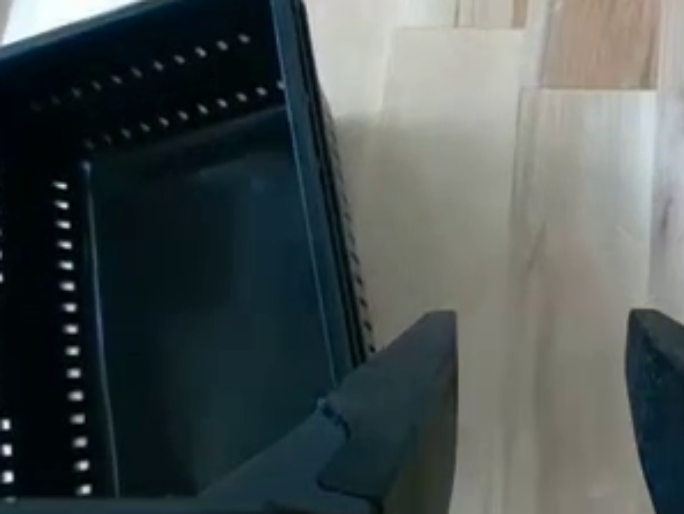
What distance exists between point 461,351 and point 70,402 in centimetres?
12.0

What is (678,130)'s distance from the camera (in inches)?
8.32

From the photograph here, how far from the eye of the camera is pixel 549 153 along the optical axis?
0.737 ft

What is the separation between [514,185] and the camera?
0.744ft

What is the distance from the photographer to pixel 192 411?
24.5 cm

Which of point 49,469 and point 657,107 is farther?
point 49,469

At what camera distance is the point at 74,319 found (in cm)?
25.6

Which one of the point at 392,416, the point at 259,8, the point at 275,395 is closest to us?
the point at 392,416

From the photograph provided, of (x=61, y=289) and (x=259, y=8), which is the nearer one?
(x=259, y=8)

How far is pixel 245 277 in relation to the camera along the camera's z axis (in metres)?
0.247

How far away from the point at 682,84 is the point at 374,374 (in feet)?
0.579

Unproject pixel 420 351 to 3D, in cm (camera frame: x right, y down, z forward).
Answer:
(1.0, 1.1, 9.0)

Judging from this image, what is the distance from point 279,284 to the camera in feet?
0.796

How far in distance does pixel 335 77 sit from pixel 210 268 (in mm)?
75

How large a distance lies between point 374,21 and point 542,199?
0.283ft

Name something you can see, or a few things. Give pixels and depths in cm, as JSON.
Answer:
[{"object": "black basket", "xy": [120, 268], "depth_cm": 26.1}]

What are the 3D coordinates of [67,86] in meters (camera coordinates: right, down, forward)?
(-0.081, -0.052, 0.243)

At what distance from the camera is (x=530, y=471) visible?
21.1cm
